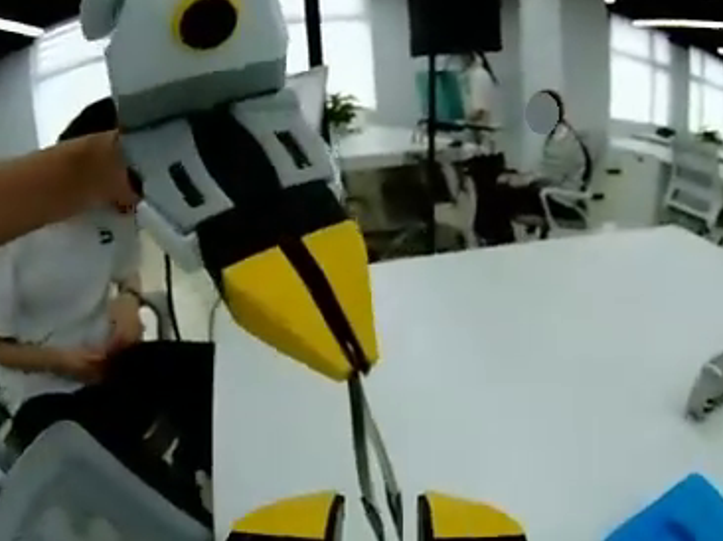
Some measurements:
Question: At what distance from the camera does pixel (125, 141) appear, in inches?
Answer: Roughly 5.6 in.

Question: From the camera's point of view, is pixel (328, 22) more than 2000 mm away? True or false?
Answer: True.

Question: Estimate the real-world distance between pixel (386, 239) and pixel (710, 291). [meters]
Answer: Roughly 2.228 m.

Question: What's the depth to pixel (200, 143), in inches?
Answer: Roughly 5.8 in.

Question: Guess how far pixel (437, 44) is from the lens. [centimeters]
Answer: Roughly 162.1 cm.

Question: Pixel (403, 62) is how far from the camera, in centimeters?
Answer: Roughly 397.3 cm.

